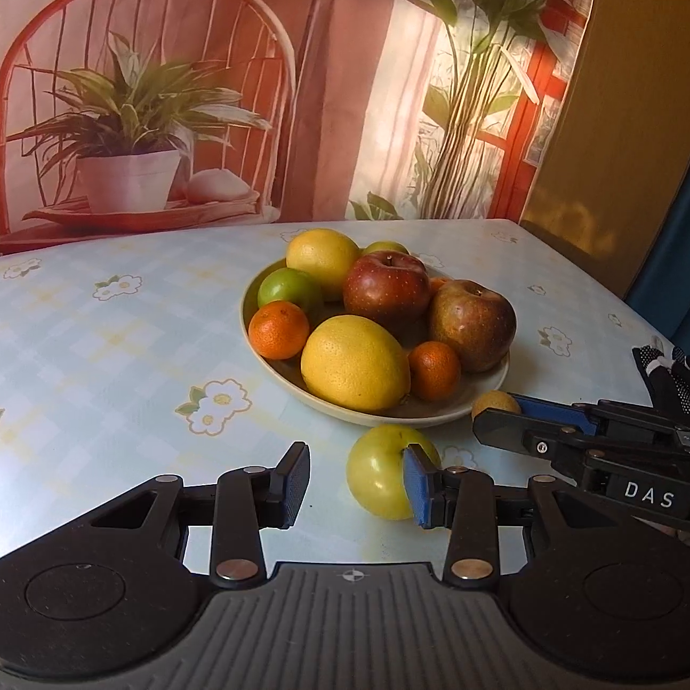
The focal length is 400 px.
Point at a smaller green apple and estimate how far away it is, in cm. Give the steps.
Position in the image: (286, 284)
Opposite edges: (261, 283), (322, 302)
Span in pixels = √((322 − 261)² + (302 − 283)²) = 64 px
True span ≈ 4.4 cm
Distance from the camera = focal length × true span ÷ span in pixels = 400 × 4.4 ÷ 64 = 27.5 cm
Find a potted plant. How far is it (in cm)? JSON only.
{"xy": [123, 128], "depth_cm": 36.9}
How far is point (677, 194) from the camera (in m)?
0.581
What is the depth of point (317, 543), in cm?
17.7
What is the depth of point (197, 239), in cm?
37.9
